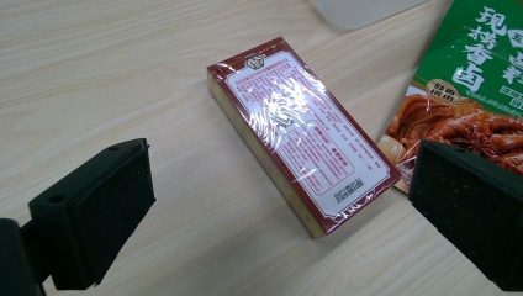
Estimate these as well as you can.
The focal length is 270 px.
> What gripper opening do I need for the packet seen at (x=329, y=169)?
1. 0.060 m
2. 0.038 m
1.
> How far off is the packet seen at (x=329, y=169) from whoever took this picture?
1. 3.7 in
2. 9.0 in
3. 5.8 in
3.
